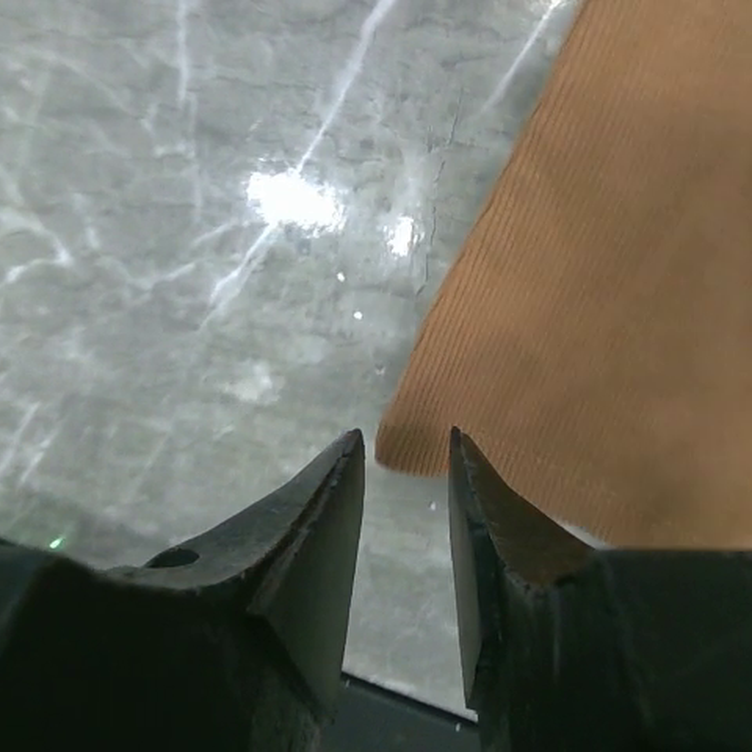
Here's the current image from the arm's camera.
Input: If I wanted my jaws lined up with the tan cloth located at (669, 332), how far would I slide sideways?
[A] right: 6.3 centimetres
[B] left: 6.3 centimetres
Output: A
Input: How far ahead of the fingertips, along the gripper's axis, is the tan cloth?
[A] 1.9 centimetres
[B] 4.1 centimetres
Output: A
